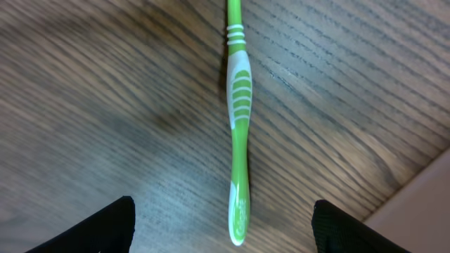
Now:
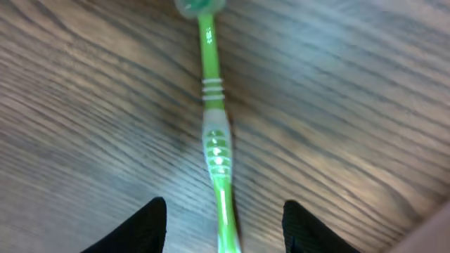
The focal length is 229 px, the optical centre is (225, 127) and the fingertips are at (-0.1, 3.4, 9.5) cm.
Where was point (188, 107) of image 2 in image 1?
[202, 55]
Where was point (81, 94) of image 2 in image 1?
[104, 34]
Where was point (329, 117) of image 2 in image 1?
[327, 80]
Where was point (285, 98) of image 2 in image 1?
[290, 56]
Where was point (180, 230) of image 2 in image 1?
[178, 183]
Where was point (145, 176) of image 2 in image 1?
[152, 123]
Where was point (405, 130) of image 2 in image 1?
[392, 99]
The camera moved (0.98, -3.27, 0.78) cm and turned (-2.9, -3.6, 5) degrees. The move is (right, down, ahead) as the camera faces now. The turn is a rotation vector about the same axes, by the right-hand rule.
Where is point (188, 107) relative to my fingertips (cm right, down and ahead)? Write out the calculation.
Same point in image 1: (202, 55)
Lens distortion: small
With the camera's turn undone = (202, 55) rotated by (2.9, 3.6, -5) degrees = (209, 44)
Disparity in y = 44 − 107 = -63 px
Pixels from centre = 44 − 127 = -83 px
Depth = (focal length × move down − pixels from centre × move ahead) ÷ disparity = (229 × (-3.27) − (-83) × 0.78) ÷ (-63) = (-748.83 − (-64.74)) ÷ (-63) = -684.09 ÷ (-63) = 10.9 cm
Right of the camera = (x − centre x) × depth ÷ focal length = (188 − 225) × 10.9 ÷ 229 = -1.8 cm
Down from the camera = (y − centre y) × depth ÷ focal length = (107 − 127) × 10.9 ÷ 229 = -1.0 cm
Offset = (right, down, depth) − fingertips = (-1.8, -1.0, 10.9) − (-0.1, 3.4, 9.5) = (-1.7, -4.4, 1.4) cm
If I closed now, would that point be between the fingertips? no
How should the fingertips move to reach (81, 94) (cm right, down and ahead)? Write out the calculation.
Same point in image 1: (104, 34)
Lens distortion: small
With the camera's turn undone = (104, 34) rotated by (2.9, 3.6, -5) degrees = (112, 34)
Disparity in y = 34 − 94 = -60 px
Pixels from centre = 34 − 127 = -93 px
Depth = (focal length × move down − pixels from centre × move ahead) ÷ disparity = (229 × (-3.27) − (-93) × 0.78) ÷ (-60) = (-748.83 − (-72.54)) ÷ (-60) = -676.29 ÷ (-60) = 11.3 cm
Right of the camera = (x − centre x) × depth ÷ focal length = (81 − 225) × 11.3 ÷ 229 = -7.1 cm
Down from the camera = (y − centre y) × depth ÷ focal length = (94 − 127) × 11.3 ÷ 229 = -1.6 cm
Offset = (right, down, depth) − fingertips = (-7.1, -1.6, 11.3) − (-0.1, 3.4, 9.5) = (-7.0, -5.0, 1.8) cm
If I closed now, would that point be between the fingertips? no
